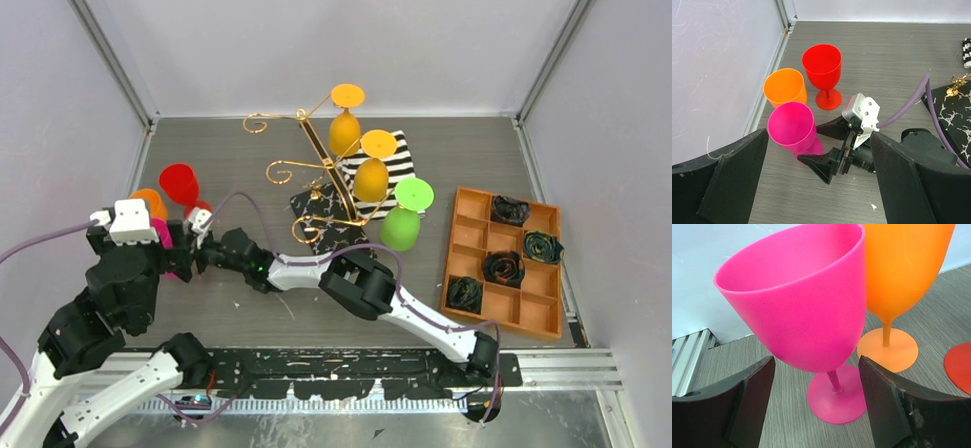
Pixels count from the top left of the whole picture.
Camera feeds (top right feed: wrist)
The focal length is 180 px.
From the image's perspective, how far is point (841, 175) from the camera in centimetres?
42.5

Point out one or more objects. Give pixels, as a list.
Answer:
- orange wine glass (784, 86)
- red wine glass (821, 63)

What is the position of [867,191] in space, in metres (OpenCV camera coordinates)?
(0.102, 0.173, 0.403)

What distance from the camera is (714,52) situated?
413 millimetres

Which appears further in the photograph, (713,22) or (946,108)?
(946,108)

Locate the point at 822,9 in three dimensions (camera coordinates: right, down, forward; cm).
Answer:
(0.4, -38.5, 67.5)

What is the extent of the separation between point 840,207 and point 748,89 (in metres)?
0.417

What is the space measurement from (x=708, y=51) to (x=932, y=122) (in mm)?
555

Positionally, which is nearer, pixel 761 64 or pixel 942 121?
pixel 942 121

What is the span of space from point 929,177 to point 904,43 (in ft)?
2.051

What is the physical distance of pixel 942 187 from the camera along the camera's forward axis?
0.062m

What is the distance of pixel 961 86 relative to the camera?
476 mm

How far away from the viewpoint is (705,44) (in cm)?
38.8

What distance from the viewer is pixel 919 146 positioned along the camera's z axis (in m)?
0.230

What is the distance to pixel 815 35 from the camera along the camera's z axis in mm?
665

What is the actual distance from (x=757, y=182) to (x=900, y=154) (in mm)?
95

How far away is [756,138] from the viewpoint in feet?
0.407
